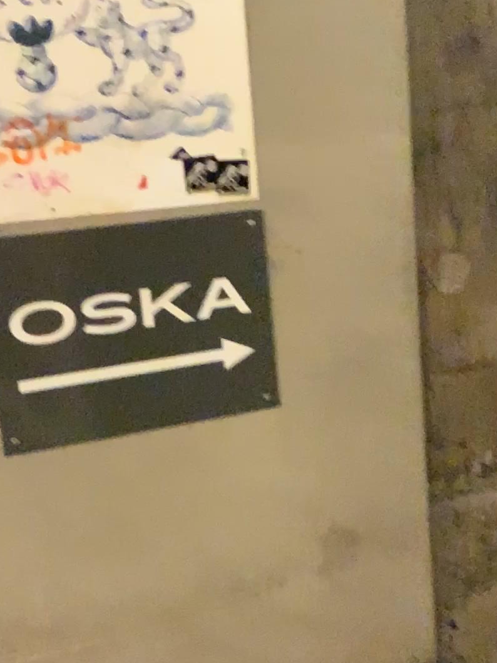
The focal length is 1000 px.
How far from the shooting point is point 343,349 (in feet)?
6.72

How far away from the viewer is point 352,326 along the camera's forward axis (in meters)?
2.05

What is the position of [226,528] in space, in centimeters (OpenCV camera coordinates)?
(-5, 40, 200)

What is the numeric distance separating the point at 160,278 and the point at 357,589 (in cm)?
81

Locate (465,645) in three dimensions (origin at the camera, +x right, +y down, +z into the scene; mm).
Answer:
(517, 747, 2340)

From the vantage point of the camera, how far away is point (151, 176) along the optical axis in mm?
1858

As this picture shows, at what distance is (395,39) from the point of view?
78.5 inches

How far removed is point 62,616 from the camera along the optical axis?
6.24ft

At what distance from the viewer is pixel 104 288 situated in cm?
185

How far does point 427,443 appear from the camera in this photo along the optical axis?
2.18 metres

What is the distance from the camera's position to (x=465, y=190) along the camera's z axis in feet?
7.25

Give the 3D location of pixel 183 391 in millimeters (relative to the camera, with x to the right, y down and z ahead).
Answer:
(-125, 118, 1934)

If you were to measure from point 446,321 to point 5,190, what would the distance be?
100 cm

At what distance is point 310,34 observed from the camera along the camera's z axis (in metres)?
1.94
